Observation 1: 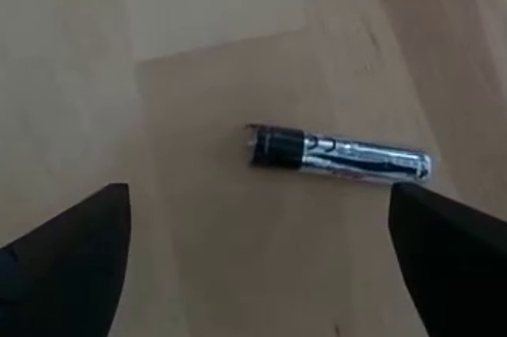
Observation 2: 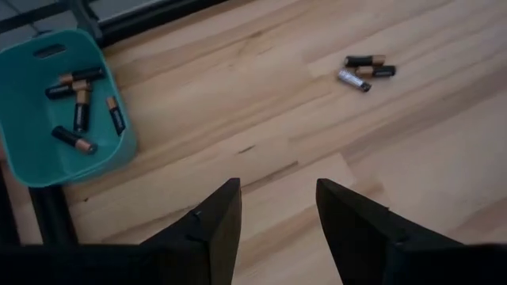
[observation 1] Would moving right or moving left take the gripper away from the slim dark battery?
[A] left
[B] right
[A] left

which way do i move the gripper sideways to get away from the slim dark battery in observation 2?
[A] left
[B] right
[B] right

